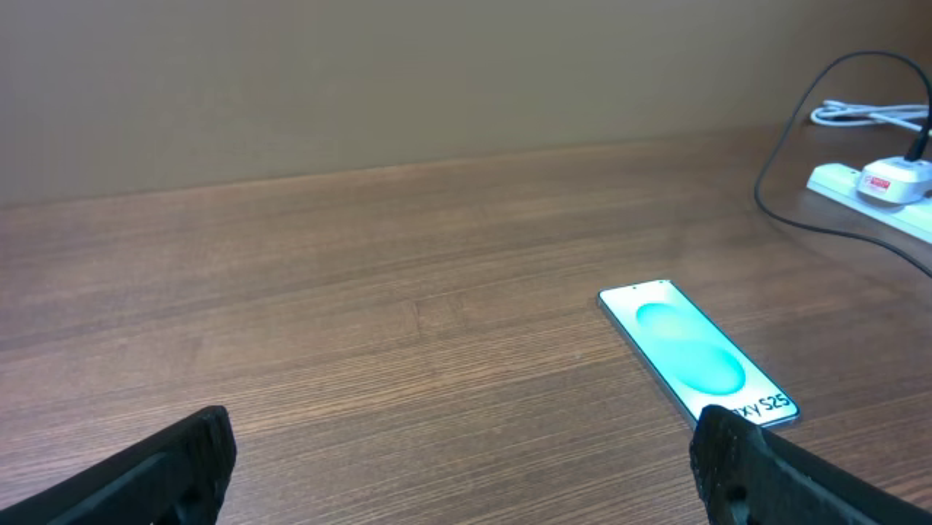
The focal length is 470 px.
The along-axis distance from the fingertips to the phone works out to eighteen centimetres.
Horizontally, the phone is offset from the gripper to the right.
